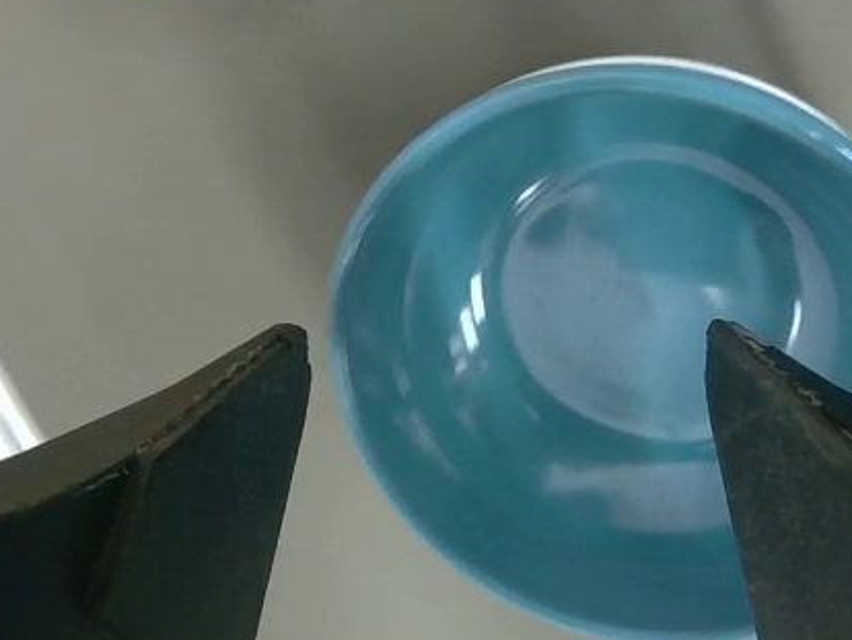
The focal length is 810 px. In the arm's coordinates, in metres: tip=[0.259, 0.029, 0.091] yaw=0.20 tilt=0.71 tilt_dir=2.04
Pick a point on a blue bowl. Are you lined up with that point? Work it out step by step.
Blue bowl: pixel (653, 342)
Spot straight below the gripper: (539, 295)
Offset right in the image ≈ 0.025 m
Offset up in the image ≈ -0.010 m
Image right, in the arm's axes = (cos(yaw), sin(yaw)) = (cos(0.20), sin(0.20)) = (0.980, 0.199)
Image up, in the arm's axes = (-sin(yaw), cos(yaw)) = (-0.199, 0.980)
Move = offset right * image right + offset up * image up = 0.025 * (0.980, 0.199) + (-0.010) * (-0.199, 0.980) = (0.026, -0.005) m
Goal = tip + move = (0.259, 0.029) + (0.026, -0.005) = (0.285, 0.024) m
Length of the move = sqrt(0.026^2 + (-0.005)^2) = 0.026 m
Lined up (within 0.02 m)? 0.026 >= 0.02, so no
